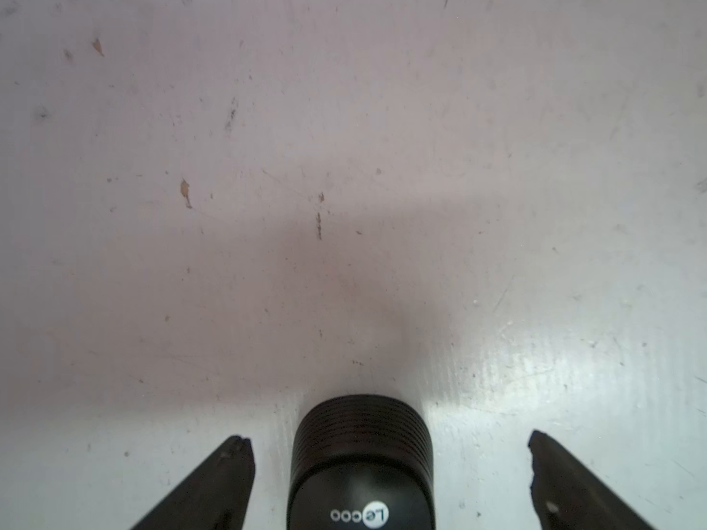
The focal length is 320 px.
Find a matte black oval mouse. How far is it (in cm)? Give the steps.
Location: (361, 489)
Opposite edges: (291, 480), (431, 480)
Size in the image = 431 - 291 = 140 px
Physical size: about 5.3 cm
Distance = focal length * physical size / size in the image = 320 * 5.3 / 140 = 12.1 cm
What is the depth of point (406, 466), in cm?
12.1
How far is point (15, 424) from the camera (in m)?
0.144
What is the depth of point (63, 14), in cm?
13.0
